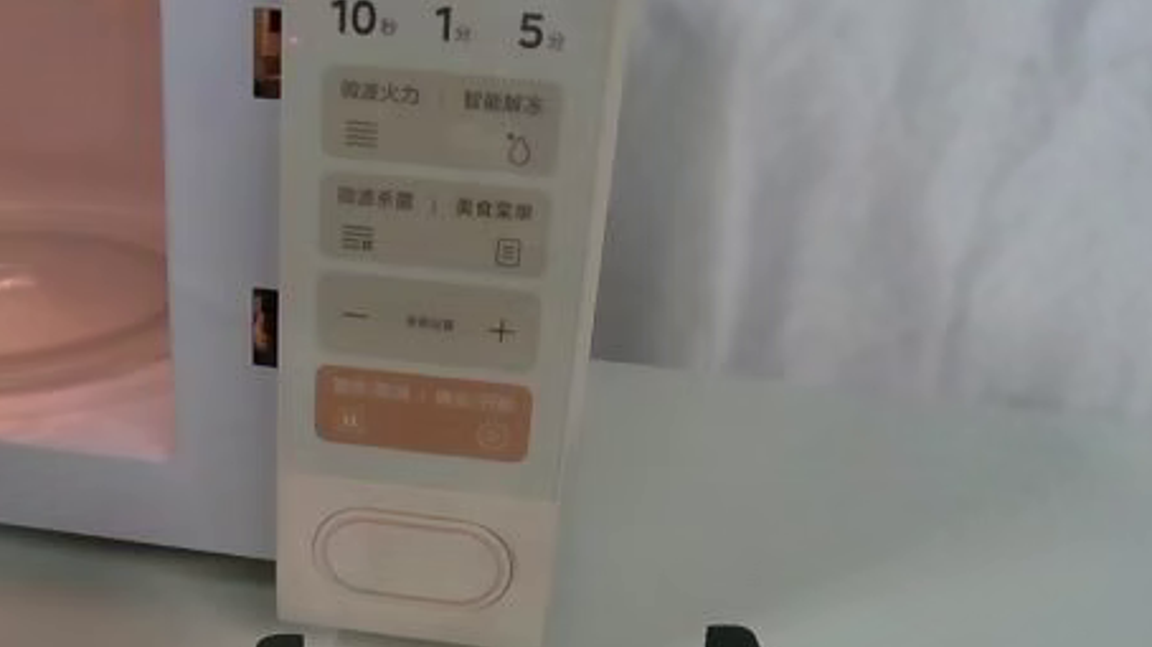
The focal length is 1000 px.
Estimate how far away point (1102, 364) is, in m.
0.591
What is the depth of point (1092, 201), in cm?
56.4
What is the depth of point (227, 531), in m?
0.303
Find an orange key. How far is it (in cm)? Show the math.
Location: (422, 417)
Endpoints: (316, 402), (528, 424)
Span in pixels = sqrt((528 - 316)**2 + (424 - 402)**2) = 213 px
True span ~ 5.8 cm
Depth = focal length * true span / span in pixels = 1000 * 5.8 / 213 = 27.2 cm
